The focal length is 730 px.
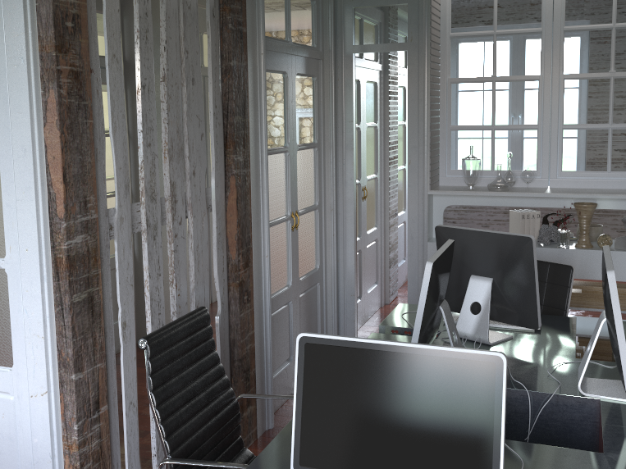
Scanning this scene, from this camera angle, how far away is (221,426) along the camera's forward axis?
2.66 meters

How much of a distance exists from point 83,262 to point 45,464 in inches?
38.4

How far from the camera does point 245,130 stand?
3.64 meters

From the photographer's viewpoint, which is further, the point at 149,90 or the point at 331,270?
the point at 331,270

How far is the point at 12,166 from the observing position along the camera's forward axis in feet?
9.02

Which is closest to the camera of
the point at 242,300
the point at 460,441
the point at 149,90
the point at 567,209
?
the point at 460,441

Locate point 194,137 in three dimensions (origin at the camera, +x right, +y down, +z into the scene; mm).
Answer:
(-532, -438, 3240)

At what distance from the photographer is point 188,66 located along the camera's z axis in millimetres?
3155

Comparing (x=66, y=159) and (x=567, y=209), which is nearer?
(x=66, y=159)

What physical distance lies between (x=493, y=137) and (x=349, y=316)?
5.24ft

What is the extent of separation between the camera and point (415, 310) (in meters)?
3.72

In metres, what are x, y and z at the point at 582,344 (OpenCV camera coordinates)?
(1.71, 0.70, 4.70)

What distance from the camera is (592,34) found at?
4696 mm

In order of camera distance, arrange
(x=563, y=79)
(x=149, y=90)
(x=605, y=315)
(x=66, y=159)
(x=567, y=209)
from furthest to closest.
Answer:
(x=567, y=209)
(x=563, y=79)
(x=149, y=90)
(x=605, y=315)
(x=66, y=159)

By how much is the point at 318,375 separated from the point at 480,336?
1601mm

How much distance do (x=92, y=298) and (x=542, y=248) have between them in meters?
3.10

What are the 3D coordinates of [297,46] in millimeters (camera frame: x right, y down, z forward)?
(-95, -1145, 4372)

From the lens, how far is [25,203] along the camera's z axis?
108 inches

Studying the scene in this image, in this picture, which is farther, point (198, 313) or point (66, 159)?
point (198, 313)

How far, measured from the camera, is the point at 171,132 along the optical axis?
3.05 m

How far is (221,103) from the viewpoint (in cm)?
347

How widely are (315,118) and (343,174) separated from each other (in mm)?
480

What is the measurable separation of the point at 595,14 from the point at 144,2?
10.3 ft
